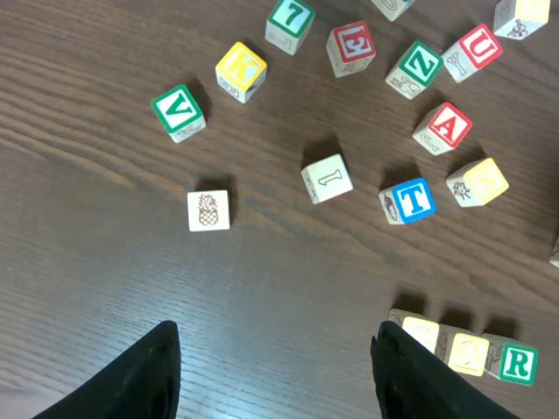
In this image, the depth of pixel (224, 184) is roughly 0.321m.
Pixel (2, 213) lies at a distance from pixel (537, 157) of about 0.468m.
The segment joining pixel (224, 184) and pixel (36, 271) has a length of 0.168m.
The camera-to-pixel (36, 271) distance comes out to 0.303m.
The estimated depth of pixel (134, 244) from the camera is 0.311m.
